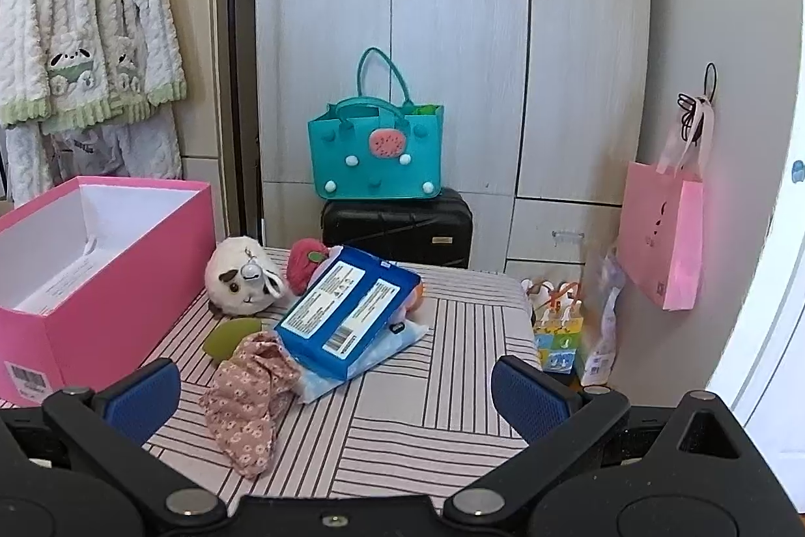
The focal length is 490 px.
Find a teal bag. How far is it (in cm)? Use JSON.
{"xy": [373, 148], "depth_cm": 101.5}
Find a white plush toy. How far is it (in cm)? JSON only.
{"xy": [243, 281], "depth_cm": 43.8}
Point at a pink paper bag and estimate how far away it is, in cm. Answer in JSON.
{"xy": [663, 208], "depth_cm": 82.1}
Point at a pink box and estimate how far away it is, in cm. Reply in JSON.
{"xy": [95, 234], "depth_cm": 56.8}
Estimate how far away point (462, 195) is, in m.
1.222
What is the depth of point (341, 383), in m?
0.366
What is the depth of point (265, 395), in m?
0.307
